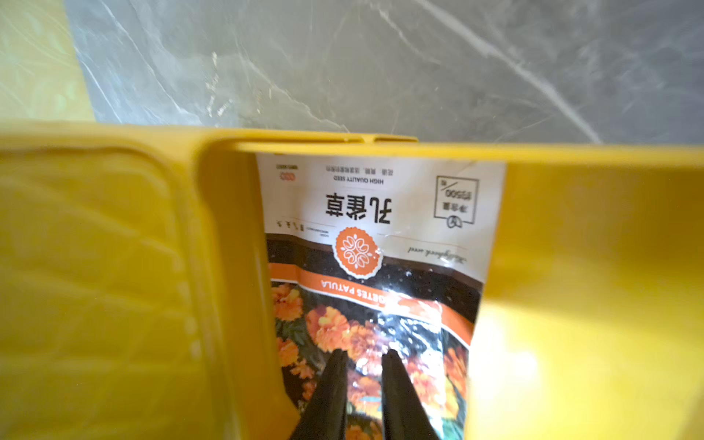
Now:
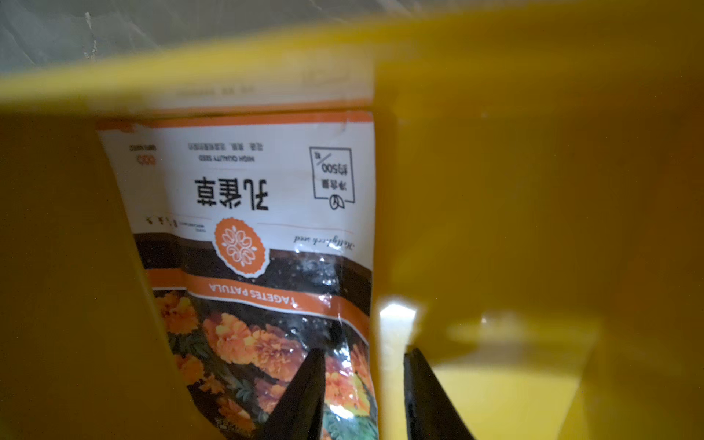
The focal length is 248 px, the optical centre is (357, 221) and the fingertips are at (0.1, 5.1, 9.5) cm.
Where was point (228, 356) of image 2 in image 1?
[325, 345]
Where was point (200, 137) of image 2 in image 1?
[338, 162]
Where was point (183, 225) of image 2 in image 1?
[309, 230]
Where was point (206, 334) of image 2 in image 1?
[307, 323]
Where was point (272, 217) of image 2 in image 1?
[391, 230]
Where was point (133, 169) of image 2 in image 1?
[275, 183]
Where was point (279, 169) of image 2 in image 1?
[405, 191]
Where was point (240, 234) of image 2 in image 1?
[360, 241]
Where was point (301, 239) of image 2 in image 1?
[415, 251]
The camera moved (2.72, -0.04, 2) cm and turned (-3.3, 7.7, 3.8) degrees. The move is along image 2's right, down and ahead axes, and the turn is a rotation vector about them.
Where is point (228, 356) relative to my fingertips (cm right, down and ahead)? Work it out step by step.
In image 1: (325, 345)
Lens distortion: small
Corrected for the turn = (325, 345) rotated by (3.3, -7.7, -3.8) degrees = (300, 333)
Parallax in x = 300 - 228 = 72 px
Pixels from centre = 300 - 357 = -57 px
Depth = (focal length * move right - pixels from centre * move ahead) / parallax = (248 * 2.72 - (-57) * 2) / 72 = (674.56 - (-114)) / 72 = 788.56 / 72 = 11.0 cm
Right of the camera ~ -5.8 cm
Down from the camera ~ 5.6 cm
From the fingertips = (right, down, depth) - fingertips = (-5.8, 5.6, 11.0) - (0.1, 5.1, 9.5) = (-5.9, 0.5, 1.5) cm
Between the fingers? no
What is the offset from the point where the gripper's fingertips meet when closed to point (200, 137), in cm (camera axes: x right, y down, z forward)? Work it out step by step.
In image 1: (338, 162)
Lens distortion: small
Corrected for the turn = (338, 162) rotated by (3.3, -7.7, -3.8) degrees = (299, 148)
Parallax in x = 299 - 200 = 99 px
Pixels from centre = 299 - 357 = -58 px
Depth = (focal length * move right - pixels from centre * move ahead) / parallax = (248 * 2.72 - (-58) * 2) / 99 = (674.56 - (-116)) / 99 = 790.56 / 99 = 8.0 cm
Right of the camera ~ -5.1 cm
Down from the camera ~ -2.5 cm
From the fingertips = (right, down, depth) - fingertips = (-5.1, -2.5, 8.0) - (0.1, 5.1, 9.5) = (-5.2, -7.6, -1.5) cm
Between the fingers? no
